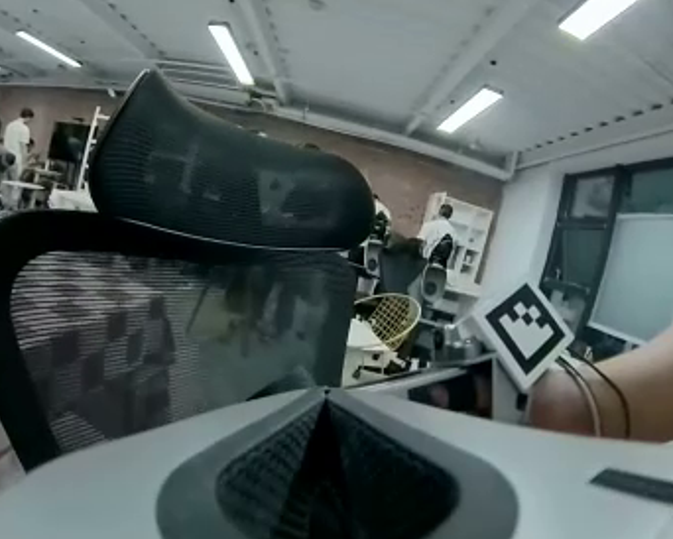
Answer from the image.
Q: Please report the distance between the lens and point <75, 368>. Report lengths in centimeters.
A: about 22.2cm
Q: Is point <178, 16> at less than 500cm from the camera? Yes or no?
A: yes
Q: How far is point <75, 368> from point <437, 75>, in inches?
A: about 141.4in
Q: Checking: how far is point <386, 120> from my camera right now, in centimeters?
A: about 409.7cm
